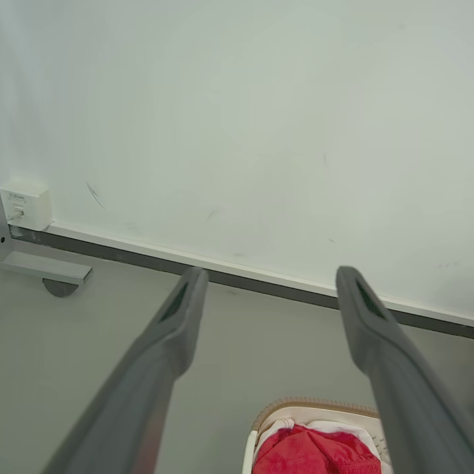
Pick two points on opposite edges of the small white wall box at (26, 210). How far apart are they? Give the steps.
Physical size ≈ 10.0 cm
Opposite edges: (26, 184), (26, 228)
Size in pixels = 228 − 184 = 44 px
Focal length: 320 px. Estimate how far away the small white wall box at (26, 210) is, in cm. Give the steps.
Distance from the camera = focal length × physical size ÷ size in pixels = 320 × 10.0 ÷ 44 = 72.7 cm
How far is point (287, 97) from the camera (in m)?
0.587
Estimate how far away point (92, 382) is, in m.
0.559
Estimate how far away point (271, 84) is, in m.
0.577
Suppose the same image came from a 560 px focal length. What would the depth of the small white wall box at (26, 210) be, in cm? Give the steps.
Distance from the camera = focal length × physical size ÷ size in pixels = 560 × 10.0 ÷ 44 = 127.3 cm
